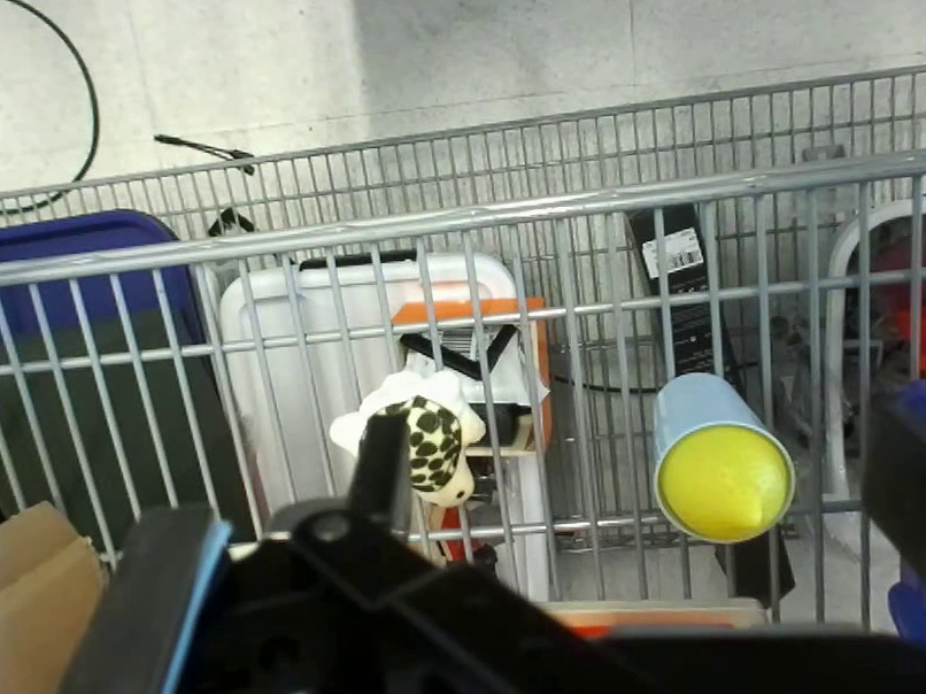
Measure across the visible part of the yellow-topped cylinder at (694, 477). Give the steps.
Actual span ≈ 4.7 cm
Endpoints: (659, 508), (760, 421)
Span in pixels = √((760 - 659)² + (508 - 421)²) = 133 px
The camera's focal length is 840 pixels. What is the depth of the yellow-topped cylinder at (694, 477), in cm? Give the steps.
Distance from the camera = focal length · actual span / span in pixels = 840 · 4.7 / 133 = 29.7 cm
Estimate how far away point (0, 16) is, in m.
1.051
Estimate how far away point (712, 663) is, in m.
0.091
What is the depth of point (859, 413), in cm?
79.6
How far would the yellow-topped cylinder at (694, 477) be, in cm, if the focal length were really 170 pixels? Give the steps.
Distance from the camera = focal length · actual span / span in pixels = 170 · 4.7 / 133 = 6.0 cm
